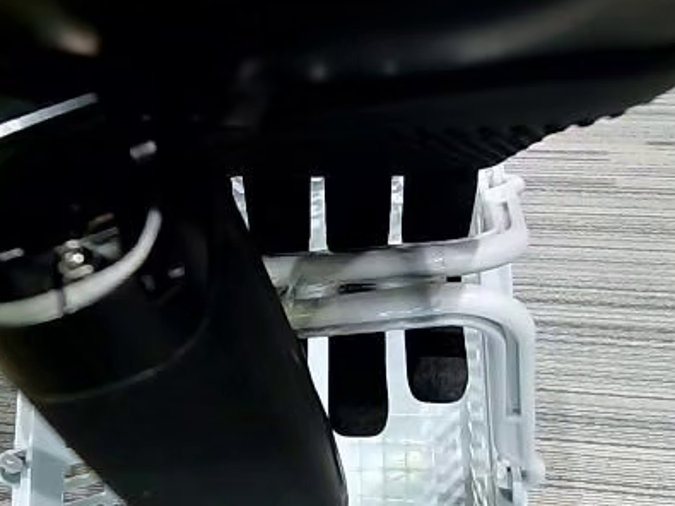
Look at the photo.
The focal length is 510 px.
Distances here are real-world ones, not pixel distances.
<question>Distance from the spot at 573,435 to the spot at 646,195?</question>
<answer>Approximately 45.1 cm</answer>
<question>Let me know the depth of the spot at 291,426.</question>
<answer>Approximately 6.9 cm</answer>
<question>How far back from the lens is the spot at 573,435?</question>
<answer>Approximately 63.8 cm</answer>
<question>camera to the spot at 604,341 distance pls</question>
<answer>Approximately 72.1 cm</answer>
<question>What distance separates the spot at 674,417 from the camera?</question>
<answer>Approximately 64.3 cm</answer>
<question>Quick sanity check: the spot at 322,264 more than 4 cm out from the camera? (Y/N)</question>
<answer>Y</answer>
